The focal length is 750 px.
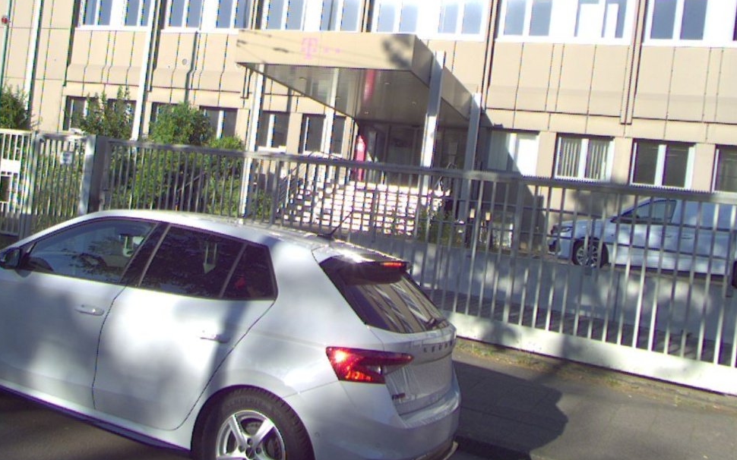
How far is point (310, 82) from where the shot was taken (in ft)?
68.7

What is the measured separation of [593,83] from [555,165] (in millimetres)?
2876

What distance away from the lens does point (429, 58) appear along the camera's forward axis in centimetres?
1926

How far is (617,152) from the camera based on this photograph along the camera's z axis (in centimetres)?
2592

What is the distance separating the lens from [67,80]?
32.5m

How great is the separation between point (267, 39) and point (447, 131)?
1067 cm

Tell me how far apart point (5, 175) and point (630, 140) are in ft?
65.5

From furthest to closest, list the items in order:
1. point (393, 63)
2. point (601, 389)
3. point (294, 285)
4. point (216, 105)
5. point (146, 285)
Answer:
point (216, 105), point (393, 63), point (601, 389), point (146, 285), point (294, 285)

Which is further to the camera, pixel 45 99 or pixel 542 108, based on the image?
pixel 45 99

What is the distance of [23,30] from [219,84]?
1110 centimetres

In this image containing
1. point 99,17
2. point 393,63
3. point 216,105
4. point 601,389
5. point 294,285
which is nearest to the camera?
point 294,285

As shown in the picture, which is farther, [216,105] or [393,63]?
[216,105]

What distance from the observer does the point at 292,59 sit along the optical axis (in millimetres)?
18593

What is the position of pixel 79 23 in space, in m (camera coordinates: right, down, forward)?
(-13.23, -9.14, 32.67)

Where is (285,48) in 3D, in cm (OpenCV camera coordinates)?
(-212, -438, 1862)

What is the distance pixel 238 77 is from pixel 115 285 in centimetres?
2667

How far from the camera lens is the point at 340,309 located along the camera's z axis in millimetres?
3828

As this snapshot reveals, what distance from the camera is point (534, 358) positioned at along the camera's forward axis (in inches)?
342

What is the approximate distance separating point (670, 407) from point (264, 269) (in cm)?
494

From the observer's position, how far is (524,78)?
2689 centimetres

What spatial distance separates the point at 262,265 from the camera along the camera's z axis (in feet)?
13.6

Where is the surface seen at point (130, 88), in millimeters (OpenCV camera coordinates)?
(-10395, -5934, 31478)

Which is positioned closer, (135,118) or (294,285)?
(294,285)
